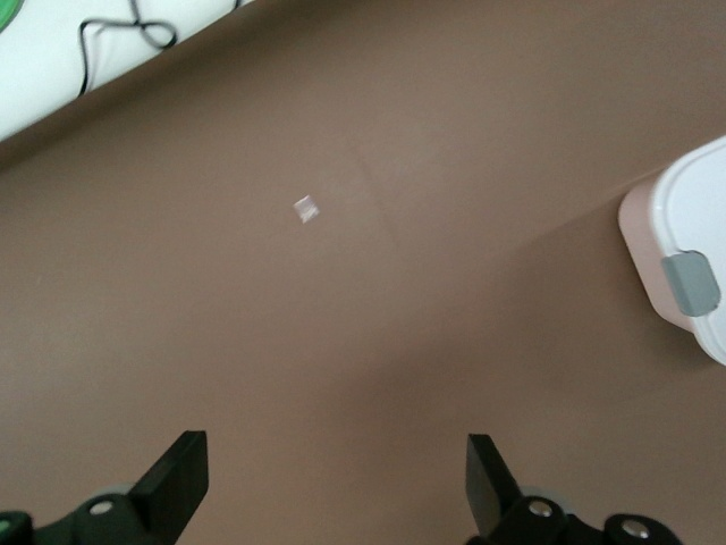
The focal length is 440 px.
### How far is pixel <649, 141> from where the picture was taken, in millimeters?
554 mm

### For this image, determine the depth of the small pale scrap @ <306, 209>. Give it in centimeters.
60.2 cm

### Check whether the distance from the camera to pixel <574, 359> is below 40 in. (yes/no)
Yes

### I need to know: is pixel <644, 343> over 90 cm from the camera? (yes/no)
No

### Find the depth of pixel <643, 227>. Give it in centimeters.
47.3 cm

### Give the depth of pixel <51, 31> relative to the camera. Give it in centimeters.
49.7 cm

